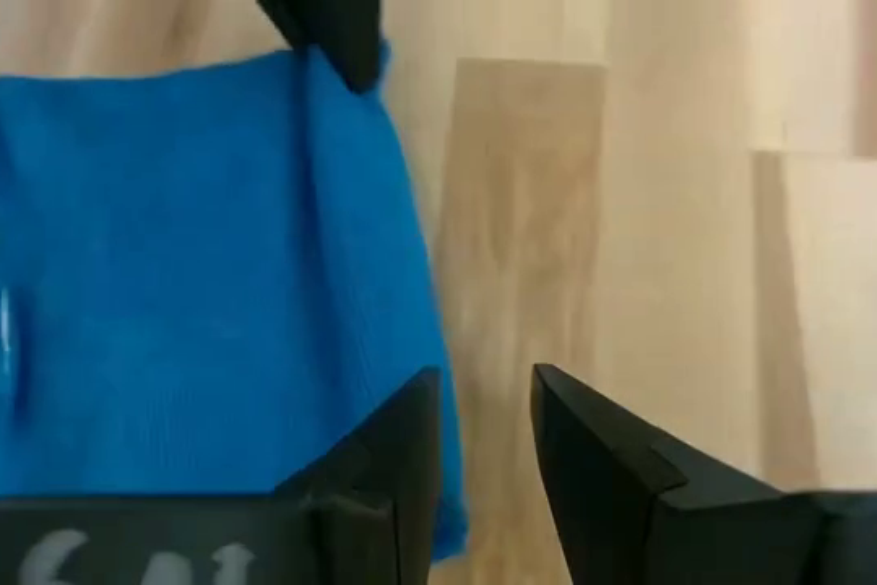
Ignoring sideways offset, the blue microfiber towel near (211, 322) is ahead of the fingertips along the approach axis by 0.038 meters.
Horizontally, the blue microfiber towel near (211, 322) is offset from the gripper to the left.
